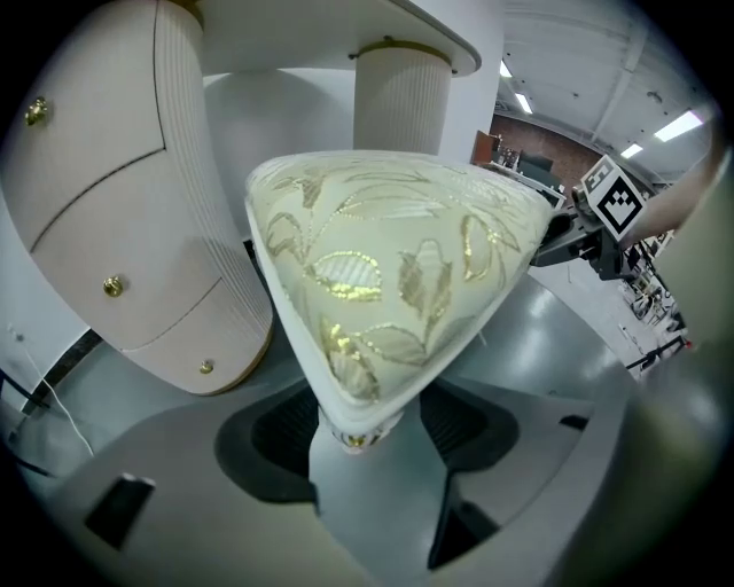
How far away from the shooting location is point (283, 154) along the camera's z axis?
1.977 feet

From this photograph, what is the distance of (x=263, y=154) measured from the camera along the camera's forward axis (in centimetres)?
55.4

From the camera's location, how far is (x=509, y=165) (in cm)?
204.2
